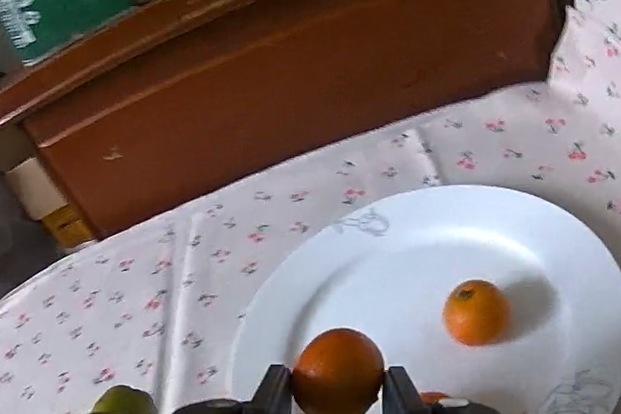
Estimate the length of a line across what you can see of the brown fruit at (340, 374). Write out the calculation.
Real span: about 2.6 cm
Edge pixels: (304, 411), (373, 342)
Span in the image = sqrt((373 - 304)^2 + (411 - 342)^2) = 98 px
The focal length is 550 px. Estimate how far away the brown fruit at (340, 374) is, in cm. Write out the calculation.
Distance from the camera = focal length * real span / span in the image = 550 * 2.6 / 98 = 14.6 cm
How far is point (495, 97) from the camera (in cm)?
38.8
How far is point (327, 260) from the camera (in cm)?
32.6
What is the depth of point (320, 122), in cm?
41.7
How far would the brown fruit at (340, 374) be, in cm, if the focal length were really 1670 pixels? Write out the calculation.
Distance from the camera = focal length * real span / span in the image = 1670 * 2.6 / 98 = 44.3 cm
